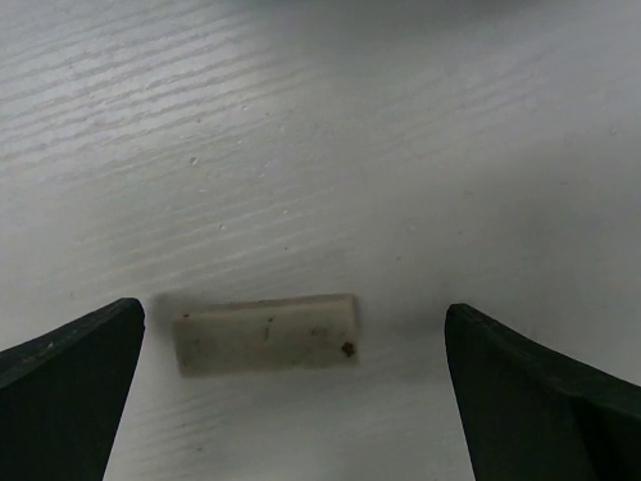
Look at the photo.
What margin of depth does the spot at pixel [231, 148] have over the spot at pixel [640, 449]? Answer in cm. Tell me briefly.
The spot at pixel [231, 148] is farther by 8.4 cm.

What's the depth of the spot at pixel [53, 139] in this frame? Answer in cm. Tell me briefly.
Maybe 14.7 cm.

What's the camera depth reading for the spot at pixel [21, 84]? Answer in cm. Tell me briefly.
Depth: 14.5 cm.

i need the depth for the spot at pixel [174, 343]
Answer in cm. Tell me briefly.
Depth: 14.7 cm.

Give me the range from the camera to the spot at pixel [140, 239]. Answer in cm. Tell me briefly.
15.2 cm.

